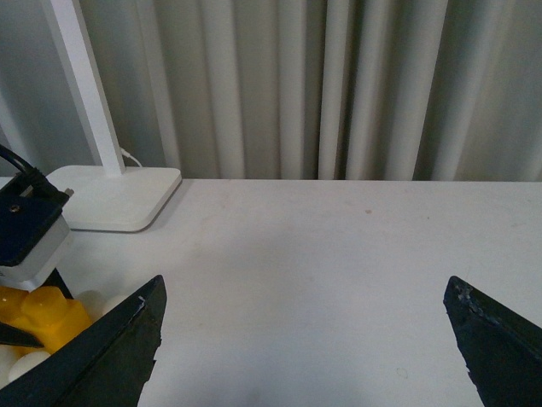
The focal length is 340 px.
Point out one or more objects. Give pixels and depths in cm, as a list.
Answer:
- yellow block [44,315]: 22.6 cm

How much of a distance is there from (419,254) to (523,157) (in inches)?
12.19

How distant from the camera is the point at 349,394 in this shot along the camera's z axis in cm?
24.1

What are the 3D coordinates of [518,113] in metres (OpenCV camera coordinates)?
(0.374, -0.135, 0.510)

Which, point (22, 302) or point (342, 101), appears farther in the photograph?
point (342, 101)

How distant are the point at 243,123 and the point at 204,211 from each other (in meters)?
0.169

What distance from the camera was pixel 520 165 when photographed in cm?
54.3

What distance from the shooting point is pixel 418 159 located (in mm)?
570

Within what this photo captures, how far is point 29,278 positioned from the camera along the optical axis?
0.630 ft

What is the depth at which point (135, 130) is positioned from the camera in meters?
0.579

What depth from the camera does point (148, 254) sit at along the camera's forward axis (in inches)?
15.23

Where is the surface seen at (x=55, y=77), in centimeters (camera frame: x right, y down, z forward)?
(-34.1, -20.0, 53.5)

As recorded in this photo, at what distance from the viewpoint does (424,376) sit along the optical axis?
0.251 meters

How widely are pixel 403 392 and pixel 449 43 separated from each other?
1.508 ft

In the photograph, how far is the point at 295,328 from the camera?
0.293 metres

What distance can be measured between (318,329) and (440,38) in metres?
0.434

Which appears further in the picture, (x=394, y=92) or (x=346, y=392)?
(x=394, y=92)

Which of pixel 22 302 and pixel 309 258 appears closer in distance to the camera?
pixel 22 302
